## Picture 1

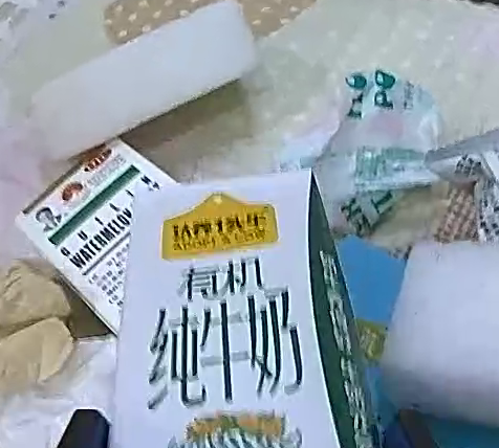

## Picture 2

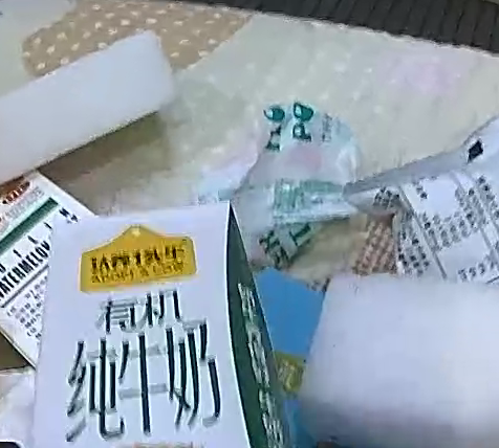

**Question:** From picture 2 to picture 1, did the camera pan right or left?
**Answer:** Left

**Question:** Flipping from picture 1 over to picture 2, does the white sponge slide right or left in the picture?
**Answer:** Left

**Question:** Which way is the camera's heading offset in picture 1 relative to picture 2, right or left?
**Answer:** Left

